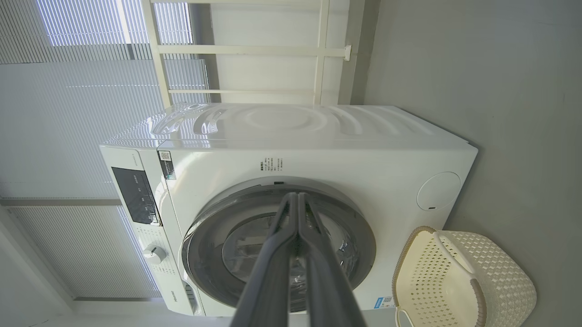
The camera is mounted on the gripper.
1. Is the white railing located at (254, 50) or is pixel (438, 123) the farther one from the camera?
white railing located at (254, 50)
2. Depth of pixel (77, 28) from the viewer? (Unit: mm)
1019
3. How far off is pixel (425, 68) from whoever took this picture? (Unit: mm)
667
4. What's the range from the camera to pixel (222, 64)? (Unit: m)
1.126
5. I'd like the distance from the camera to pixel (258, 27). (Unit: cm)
105.4
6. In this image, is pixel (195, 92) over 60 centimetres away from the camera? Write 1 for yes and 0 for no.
1
